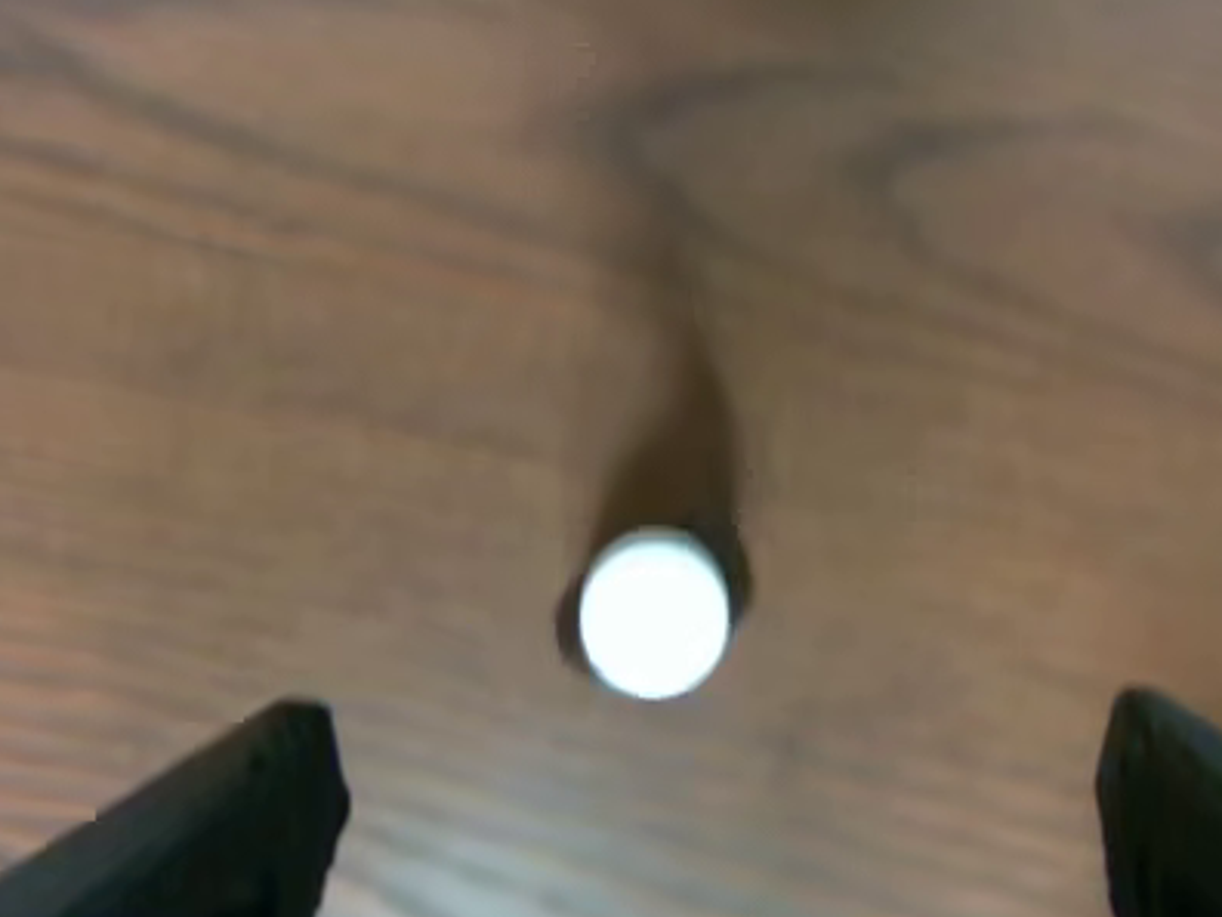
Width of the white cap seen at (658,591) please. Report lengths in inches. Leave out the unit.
1.2
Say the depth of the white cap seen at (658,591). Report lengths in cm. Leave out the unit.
20.0
